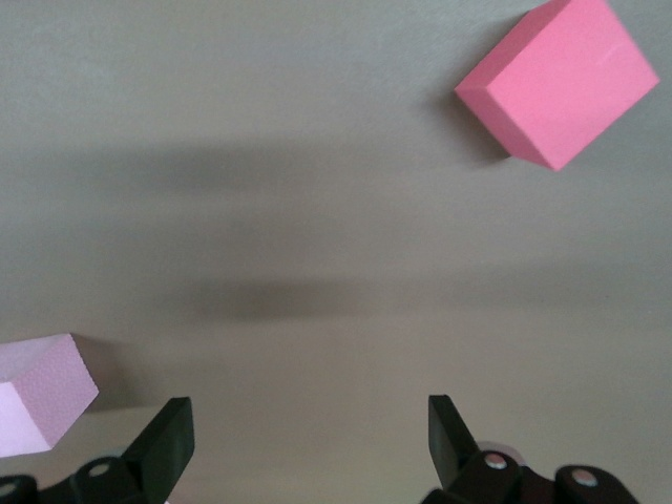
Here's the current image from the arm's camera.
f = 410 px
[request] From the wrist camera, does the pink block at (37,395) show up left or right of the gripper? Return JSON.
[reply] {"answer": "left"}
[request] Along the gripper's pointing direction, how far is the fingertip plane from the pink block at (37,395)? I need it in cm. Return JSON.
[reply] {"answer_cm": 10.7}
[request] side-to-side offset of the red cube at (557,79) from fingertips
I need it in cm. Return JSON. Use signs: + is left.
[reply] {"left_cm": -11.4}
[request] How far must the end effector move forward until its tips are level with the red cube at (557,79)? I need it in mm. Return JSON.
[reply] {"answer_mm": 41}
